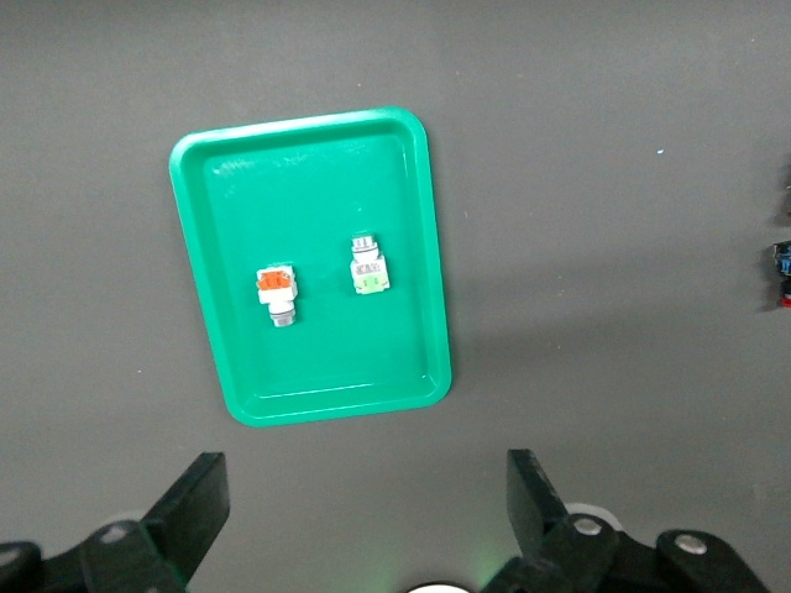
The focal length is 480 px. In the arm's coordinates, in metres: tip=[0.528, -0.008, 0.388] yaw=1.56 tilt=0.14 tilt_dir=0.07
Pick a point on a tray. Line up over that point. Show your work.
Tray: pixel (323, 352)
Spot straight below the gripper: (385, 282)
Error right in the picture ~ -0.076 m
Error up in the picture ~ -0.090 m
Picture right, in the arm's axes = (cos(yaw), sin(yaw)) = (cos(1.56), sin(1.56)) = (0.011, 1.000)
Picture up, in the arm's axes = (-sin(yaw), cos(yaw)) = (-1.000, 0.011)
Move = error right * picture right + error up * picture up = -0.076 * (0.011, 1.000) + (-0.090) * (-1.000, 0.011) = (0.089, -0.077) m
New position = tip + move = (0.528, -0.008) + (0.089, -0.077) = (0.617, -0.085) m
Distance to move = sqrt(0.089**2 + (-0.077)**2) = 0.118 m
Already lined up (within 0.02 m)? 0.118 >= 0.02, so no
